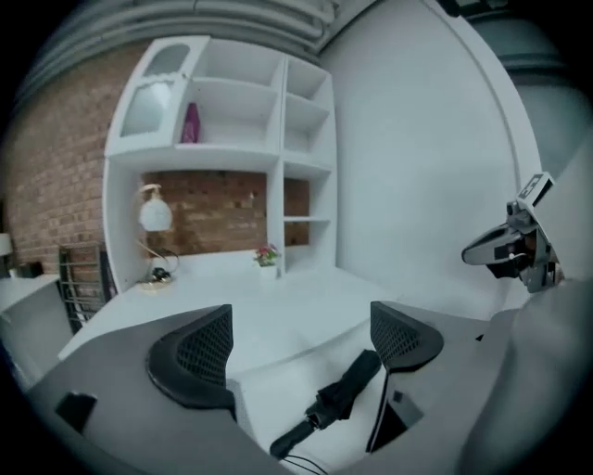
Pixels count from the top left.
What's the z-distance of point (x=422, y=174) from the camera? Answer: about 0.427 metres
Is the camera closer to point (x=262, y=130) than to point (x=180, y=259)? Answer: no
If I'm looking through this camera, how far away is point (x=384, y=190)? Answer: about 0.601 metres
